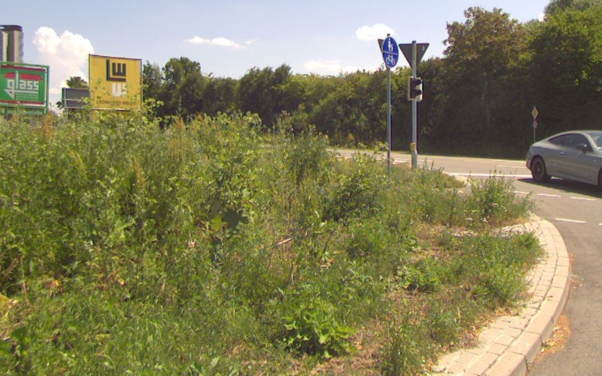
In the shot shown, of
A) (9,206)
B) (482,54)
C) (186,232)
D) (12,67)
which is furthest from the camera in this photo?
(482,54)

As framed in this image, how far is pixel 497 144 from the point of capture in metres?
43.0

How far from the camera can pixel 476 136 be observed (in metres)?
44.2

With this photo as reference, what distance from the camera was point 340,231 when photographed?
6.78 m

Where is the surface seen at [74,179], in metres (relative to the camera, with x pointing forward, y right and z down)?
(5.92, -2.29, -0.08)

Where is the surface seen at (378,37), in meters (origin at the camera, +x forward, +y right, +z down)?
(11.15, 1.48, -2.74)

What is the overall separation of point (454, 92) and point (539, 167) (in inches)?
1023

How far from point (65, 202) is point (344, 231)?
299 cm

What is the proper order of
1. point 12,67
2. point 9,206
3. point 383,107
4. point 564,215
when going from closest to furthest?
1. point 9,206
2. point 564,215
3. point 12,67
4. point 383,107

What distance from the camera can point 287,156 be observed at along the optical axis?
34.2 feet

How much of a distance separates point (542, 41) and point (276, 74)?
29061 mm

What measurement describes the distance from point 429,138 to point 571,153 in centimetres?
3165

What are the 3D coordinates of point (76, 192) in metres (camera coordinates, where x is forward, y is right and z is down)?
(5.81, -2.23, 0.04)

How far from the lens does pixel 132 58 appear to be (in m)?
13.9

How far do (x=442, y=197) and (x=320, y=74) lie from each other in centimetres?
5411

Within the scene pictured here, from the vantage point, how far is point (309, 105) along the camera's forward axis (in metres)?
59.1

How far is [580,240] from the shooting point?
28.2 feet

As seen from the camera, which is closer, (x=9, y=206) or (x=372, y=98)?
(x=9, y=206)

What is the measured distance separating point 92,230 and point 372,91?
49.4 m

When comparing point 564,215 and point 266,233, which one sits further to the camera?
point 564,215

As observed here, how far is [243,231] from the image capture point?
23.6 feet

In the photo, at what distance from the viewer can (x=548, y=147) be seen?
16242 millimetres

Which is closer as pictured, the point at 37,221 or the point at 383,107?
the point at 37,221
